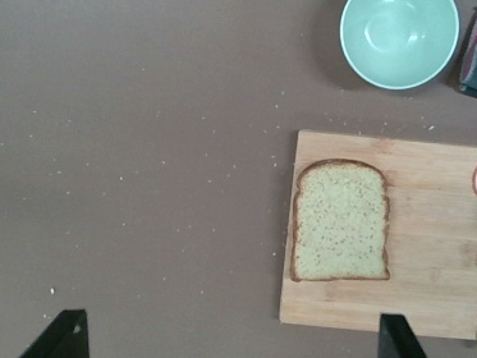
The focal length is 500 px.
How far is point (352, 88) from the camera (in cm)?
56.4
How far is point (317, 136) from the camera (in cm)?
56.1
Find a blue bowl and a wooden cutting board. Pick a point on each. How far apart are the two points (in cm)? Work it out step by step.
Blue bowl: pixel (399, 18), depth ≈ 53.4 cm
Wooden cutting board: pixel (439, 219), depth ≈ 57.4 cm
Offset in the image plane ≈ 23.0 cm
Depth offset = 57.4 - 53.4 = 4.0 cm
Total distance = sqrt(offset in the image plane^2 + depth offset^2) = sqrt(23.0^2 + 4.0^2) = 23.3 cm
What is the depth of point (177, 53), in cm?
56.1
